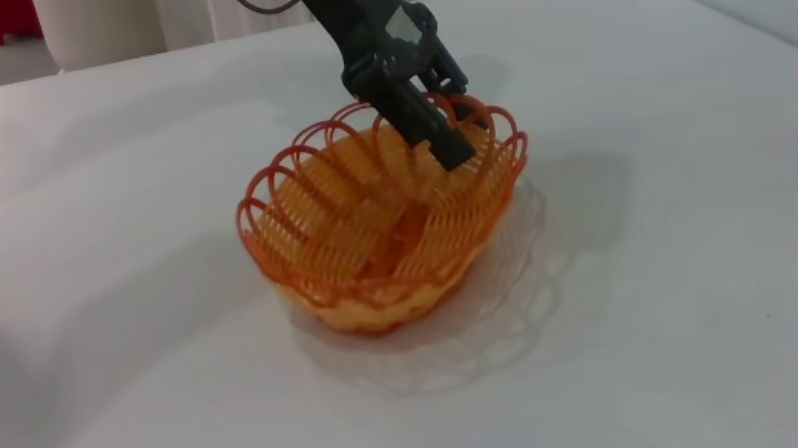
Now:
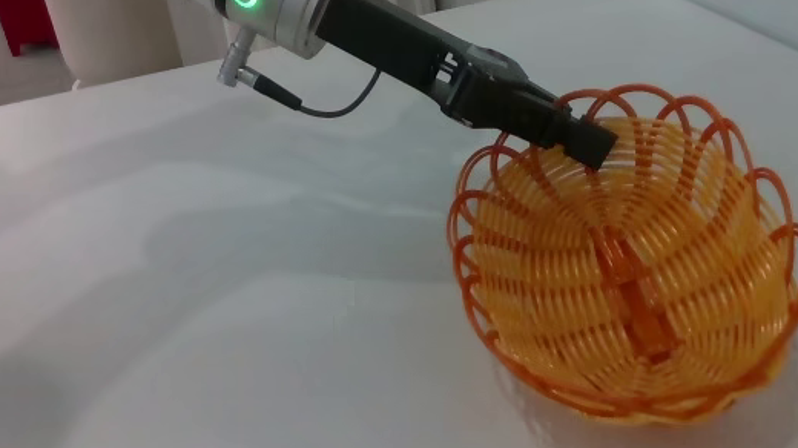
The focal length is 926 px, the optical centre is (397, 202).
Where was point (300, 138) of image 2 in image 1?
[287, 118]
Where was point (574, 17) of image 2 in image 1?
[557, 3]
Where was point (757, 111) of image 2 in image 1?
[733, 92]
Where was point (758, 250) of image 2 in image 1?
moved
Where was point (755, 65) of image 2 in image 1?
[732, 49]
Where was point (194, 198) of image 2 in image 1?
[183, 175]
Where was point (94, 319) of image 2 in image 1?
[86, 289]
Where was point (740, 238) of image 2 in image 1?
moved
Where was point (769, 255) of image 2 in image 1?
moved
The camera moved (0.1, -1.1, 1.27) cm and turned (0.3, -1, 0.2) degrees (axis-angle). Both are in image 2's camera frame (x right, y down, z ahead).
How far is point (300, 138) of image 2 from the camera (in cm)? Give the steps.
Same point in image 1: (287, 118)
Lens distortion: small
Without the rotation = (287, 118) rotated by (-0.3, 1, -0.2) degrees = (303, 123)
Parallax in y = 123 − 138 = -15 px
Pixels from centre = 123 − 202 = -79 px
Depth = (focal length × move down − pixels from centre × move ahead) ÷ parallax = (926 × (-1.1) − (-79) × 1.27) ÷ (-15) = (-1018.6 − (-100.33)) ÷ (-15) = -918.27 ÷ (-15) = 61.2 cm
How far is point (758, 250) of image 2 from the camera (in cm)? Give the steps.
Same point in image 1: it moved, so can't triangulate
Depth ≈ 36.3 cm
